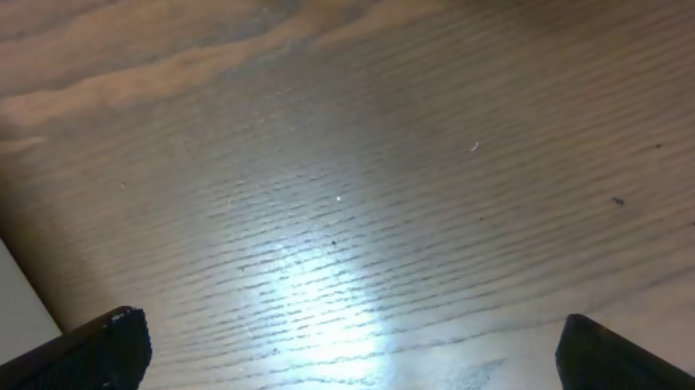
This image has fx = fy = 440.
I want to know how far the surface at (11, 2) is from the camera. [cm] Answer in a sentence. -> The estimated depth of the surface at (11, 2) from the camera is 19.4 centimeters.
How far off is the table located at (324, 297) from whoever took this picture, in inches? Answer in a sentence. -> The camera sees the table located at (324, 297) at a depth of 9.0 inches.
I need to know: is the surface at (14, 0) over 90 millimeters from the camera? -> Yes
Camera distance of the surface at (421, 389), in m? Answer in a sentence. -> The range from the camera to the surface at (421, 389) is 0.242 meters.
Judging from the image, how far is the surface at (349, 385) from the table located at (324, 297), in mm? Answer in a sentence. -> The table located at (324, 297) lies at a distance from the surface at (349, 385) of about 57 millimeters.
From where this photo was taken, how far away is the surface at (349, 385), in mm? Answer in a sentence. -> The camera sees the surface at (349, 385) at a depth of 244 millimeters.
